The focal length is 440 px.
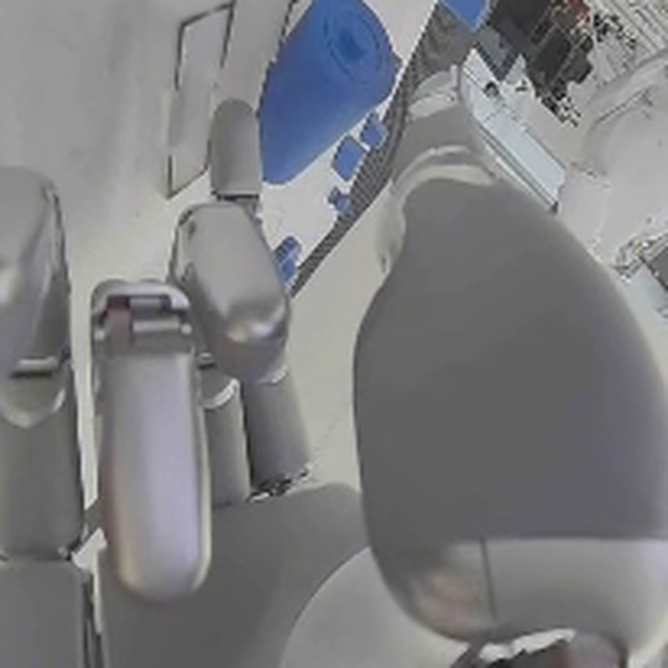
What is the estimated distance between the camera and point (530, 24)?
1.406 metres

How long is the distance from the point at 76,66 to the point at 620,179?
332mm

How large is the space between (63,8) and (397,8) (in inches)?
7.58

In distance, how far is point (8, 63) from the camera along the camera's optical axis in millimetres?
64

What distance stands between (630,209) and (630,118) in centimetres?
5.4

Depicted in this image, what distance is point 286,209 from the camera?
280 mm

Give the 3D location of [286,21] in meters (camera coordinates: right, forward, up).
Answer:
(-0.014, 0.112, 0.072)

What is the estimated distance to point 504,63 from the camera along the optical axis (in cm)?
155.2

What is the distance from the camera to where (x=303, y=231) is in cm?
37.4

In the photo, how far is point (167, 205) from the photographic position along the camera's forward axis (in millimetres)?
146

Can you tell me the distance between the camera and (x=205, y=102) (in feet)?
0.374

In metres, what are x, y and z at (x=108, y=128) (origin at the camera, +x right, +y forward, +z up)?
(-0.059, 0.099, 0.041)

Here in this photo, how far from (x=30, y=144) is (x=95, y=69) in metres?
0.021

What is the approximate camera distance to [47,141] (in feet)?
0.276

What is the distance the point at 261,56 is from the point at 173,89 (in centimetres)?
3.3

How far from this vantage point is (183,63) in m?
0.094

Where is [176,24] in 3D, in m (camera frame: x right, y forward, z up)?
(-0.036, 0.084, 0.055)

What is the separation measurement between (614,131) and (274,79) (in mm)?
273
